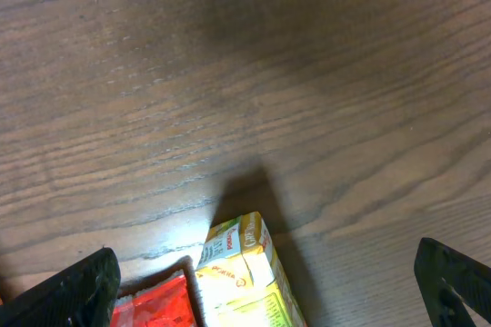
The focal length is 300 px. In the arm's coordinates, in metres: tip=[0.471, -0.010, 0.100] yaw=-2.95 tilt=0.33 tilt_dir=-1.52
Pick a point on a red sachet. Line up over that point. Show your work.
Red sachet: at (158, 308)
Spot straight below the gripper: (253, 198)
Error right in the image ~ -0.061 m
Error up in the image ~ -0.069 m
Image right, in the arm's axes = (cos(yaw), sin(yaw)) = (cos(-2.95), sin(-2.95)) = (-0.982, -0.190)
Image up, in the arm's axes = (-sin(yaw), cos(yaw)) = (0.190, -0.982)
Move = error right * image right + error up * image up = -0.061 * (-0.982, -0.190) + (-0.069) * (0.190, -0.982) = (0.047, 0.079) m
Target = tip + move = (0.471, -0.010) + (0.047, 0.079) = (0.518, 0.069) m
Length of the move = sqrt(0.047**2 + 0.079**2) = 0.092 m
Lined up already (within 0.02 m)? 0.092 >= 0.02, so no
